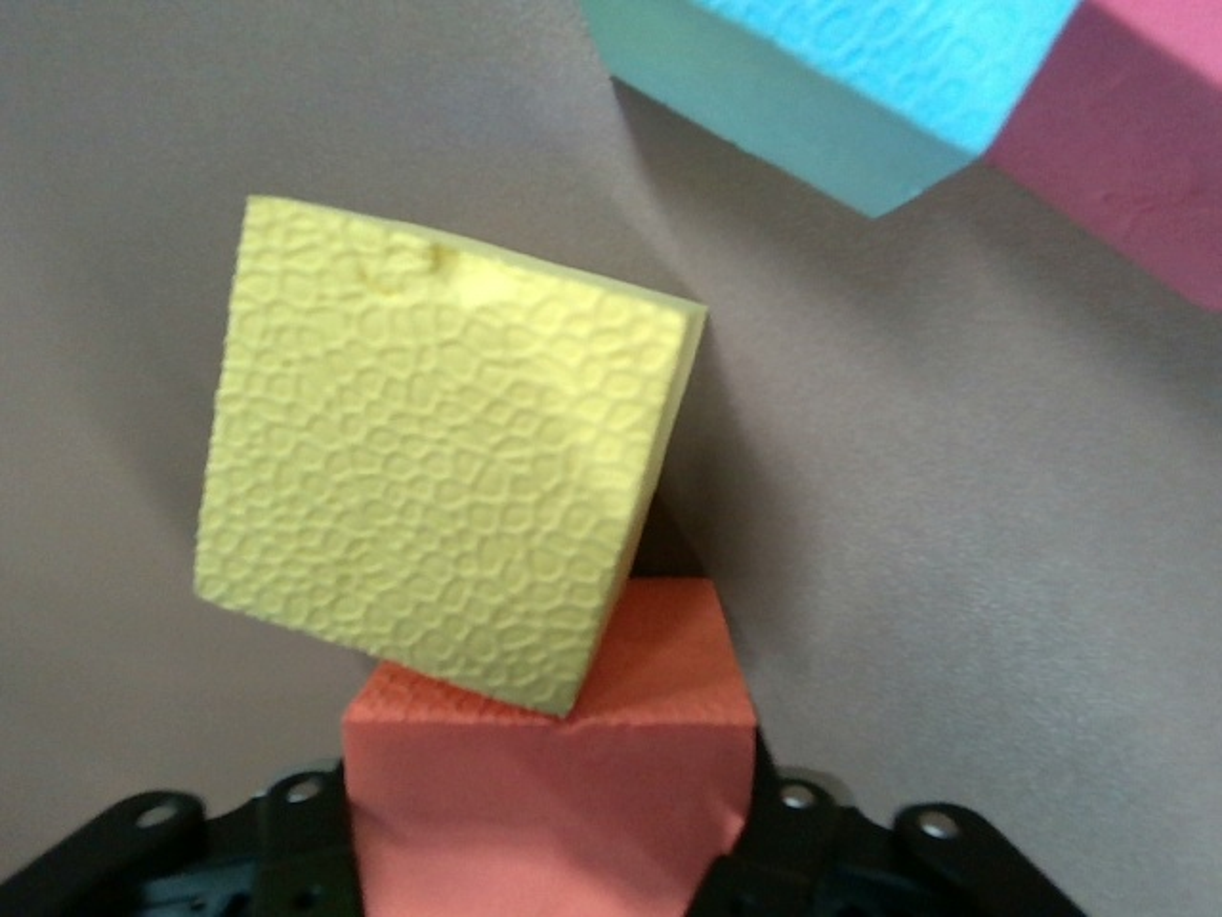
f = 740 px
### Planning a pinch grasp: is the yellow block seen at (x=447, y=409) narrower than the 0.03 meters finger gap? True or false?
false

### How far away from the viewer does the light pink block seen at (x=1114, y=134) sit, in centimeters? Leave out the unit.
10.0

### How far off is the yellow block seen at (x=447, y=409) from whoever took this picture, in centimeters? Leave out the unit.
9.5

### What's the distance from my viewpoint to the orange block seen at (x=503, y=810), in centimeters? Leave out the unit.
11.1

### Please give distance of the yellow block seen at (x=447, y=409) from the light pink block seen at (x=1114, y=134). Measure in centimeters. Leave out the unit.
9.7

